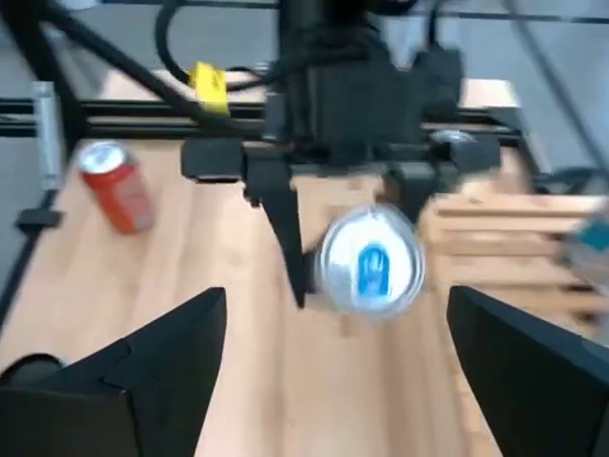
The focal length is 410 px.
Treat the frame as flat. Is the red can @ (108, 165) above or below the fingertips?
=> above
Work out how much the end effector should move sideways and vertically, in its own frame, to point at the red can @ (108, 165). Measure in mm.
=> left by 239 millimetres and down by 41 millimetres
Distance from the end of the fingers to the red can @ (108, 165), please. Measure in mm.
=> 447 millimetres
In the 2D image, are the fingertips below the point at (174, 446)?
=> no
